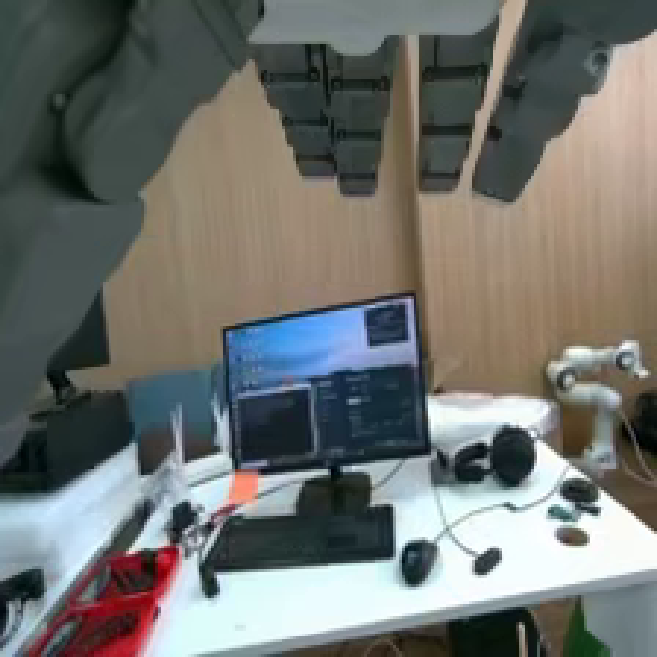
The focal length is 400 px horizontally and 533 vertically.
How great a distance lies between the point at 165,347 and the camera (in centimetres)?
281.0

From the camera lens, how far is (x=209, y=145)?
2731mm

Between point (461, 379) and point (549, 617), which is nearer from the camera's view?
point (549, 617)

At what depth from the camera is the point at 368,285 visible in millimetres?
2809

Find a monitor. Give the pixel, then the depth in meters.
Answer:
(329, 394), 1.081 meters

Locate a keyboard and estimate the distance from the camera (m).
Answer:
(300, 538), 0.942 m

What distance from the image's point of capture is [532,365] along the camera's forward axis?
2629 millimetres

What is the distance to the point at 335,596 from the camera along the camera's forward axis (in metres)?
0.787

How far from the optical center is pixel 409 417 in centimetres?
105.1

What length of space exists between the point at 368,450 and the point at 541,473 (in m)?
0.458

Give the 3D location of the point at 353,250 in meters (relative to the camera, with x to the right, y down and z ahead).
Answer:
(0.144, -0.400, 2.793)

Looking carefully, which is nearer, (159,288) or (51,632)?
(51,632)

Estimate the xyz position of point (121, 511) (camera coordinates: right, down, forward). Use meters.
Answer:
(-0.654, 0.431, 1.238)

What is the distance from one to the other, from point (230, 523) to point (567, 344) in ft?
8.024

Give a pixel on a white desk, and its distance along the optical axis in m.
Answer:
[617,547], 0.780 m

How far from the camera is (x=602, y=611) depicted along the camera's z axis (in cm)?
75.7

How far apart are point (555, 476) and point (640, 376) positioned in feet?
6.248

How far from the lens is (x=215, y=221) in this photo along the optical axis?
2.765 meters

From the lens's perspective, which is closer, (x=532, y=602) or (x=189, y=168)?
(x=532, y=602)

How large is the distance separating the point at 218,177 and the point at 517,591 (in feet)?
8.445
